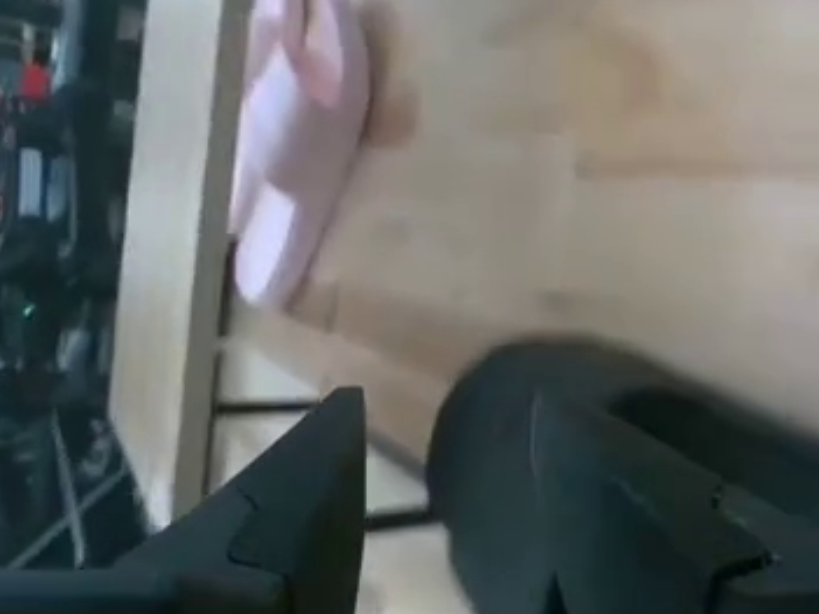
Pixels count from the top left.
Seen from the gripper's frame, the fingertips reach the wooden board at pixel (740,155) by moving 11.1 cm right, 0.8 cm up and 15.3 cm forward.
